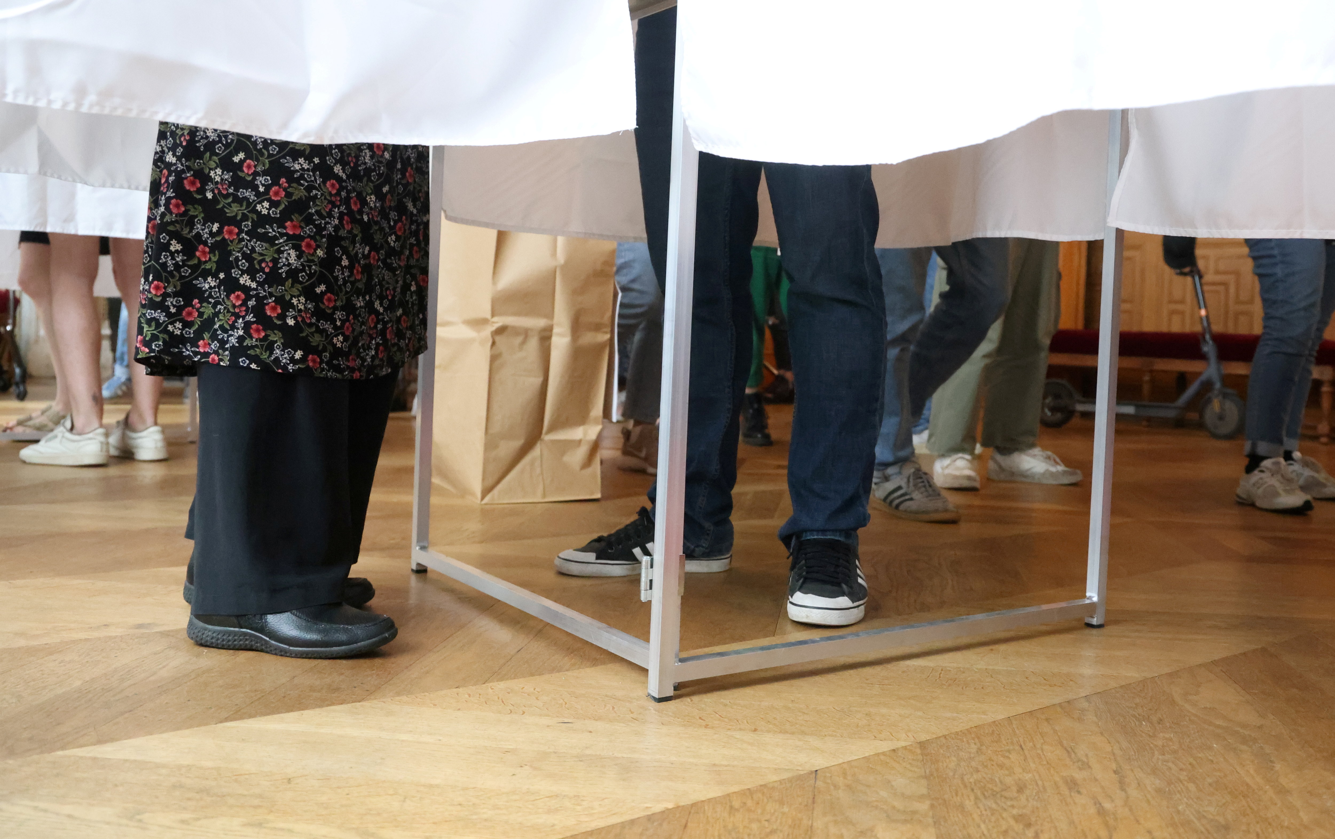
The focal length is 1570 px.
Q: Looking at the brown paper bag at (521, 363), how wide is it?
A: Approx. 0.32 meters
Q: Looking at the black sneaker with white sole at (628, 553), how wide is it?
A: Approx. 0.10 meters
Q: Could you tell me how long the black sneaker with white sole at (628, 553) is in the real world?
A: Approx. 0.26 meters
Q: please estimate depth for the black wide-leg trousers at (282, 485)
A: Approx. 1.95 meters
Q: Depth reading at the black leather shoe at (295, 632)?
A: Approx. 1.96 meters
